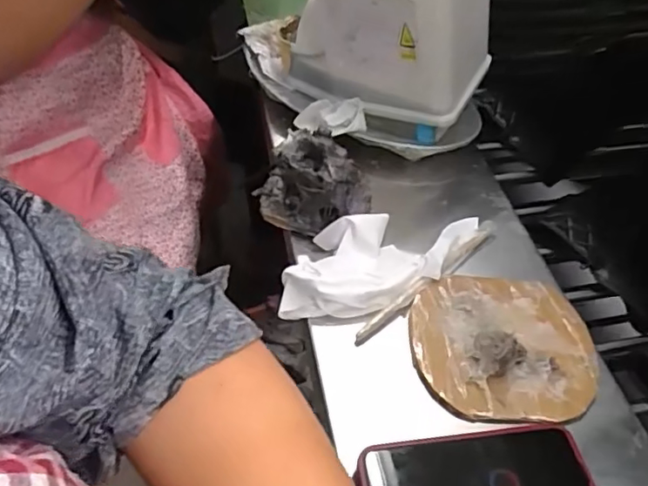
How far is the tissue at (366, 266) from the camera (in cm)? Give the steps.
Edge pixels: (278, 314), (478, 218)
Real span ≈ 20.4 cm
Span in pixels = sqrt((478 - 278)^2 + (314 - 218)^2) = 222 px
Focal length ≈ 560 px
Depth = focal length * real span / span in pixels = 560 * 20.4 / 222 = 51.5 cm
